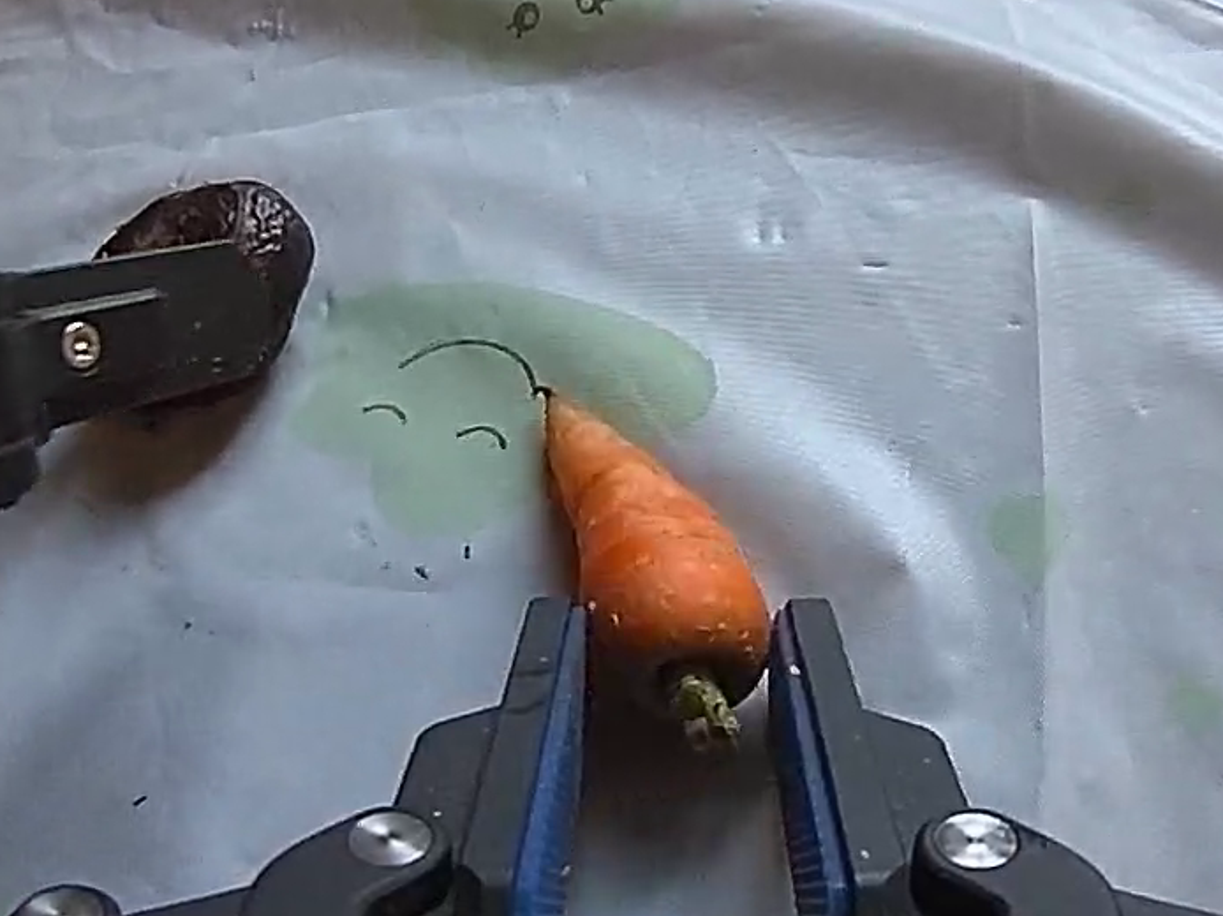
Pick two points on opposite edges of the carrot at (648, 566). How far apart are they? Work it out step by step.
Actual size ≈ 1.9 cm
Opposite edges: (578, 583), (738, 546)
Apparent size = √((738 - 578)² + (583 - 546)²) = 164 px
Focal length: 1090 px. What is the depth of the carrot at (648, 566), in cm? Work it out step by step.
Distance from the camera = focal length × actual size / apparent size = 1090 × 1.9 / 164 = 12.6 cm
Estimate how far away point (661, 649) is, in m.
0.114
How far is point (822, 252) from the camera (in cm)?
16.9
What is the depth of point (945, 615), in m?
0.128
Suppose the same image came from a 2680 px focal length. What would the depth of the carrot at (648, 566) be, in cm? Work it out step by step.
Distance from the camera = focal length × actual size / apparent size = 2680 × 1.9 / 164 = 31.0 cm
